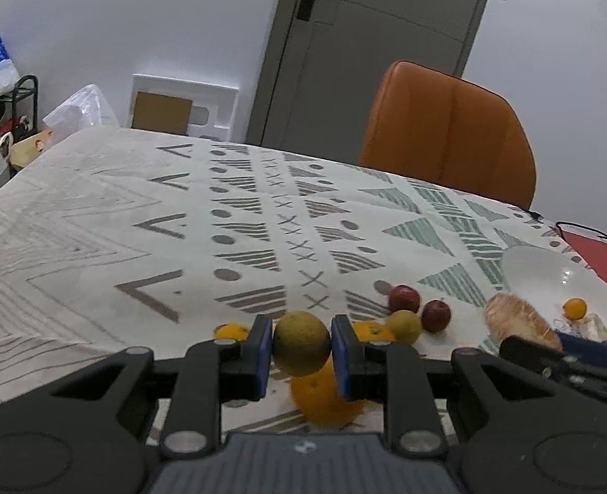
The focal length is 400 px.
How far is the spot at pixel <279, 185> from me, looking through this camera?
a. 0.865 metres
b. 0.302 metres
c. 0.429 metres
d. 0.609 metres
c. 0.429 metres
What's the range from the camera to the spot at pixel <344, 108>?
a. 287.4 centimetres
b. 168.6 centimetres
b. 168.6 centimetres
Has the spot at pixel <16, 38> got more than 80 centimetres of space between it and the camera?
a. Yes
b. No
a. Yes
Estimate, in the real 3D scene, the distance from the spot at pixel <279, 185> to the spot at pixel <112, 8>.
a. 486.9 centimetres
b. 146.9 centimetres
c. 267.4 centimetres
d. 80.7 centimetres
b. 146.9 centimetres
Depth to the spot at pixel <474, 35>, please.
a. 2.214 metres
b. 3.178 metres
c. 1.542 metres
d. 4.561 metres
c. 1.542 metres
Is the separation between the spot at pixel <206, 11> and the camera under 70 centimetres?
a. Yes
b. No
b. No
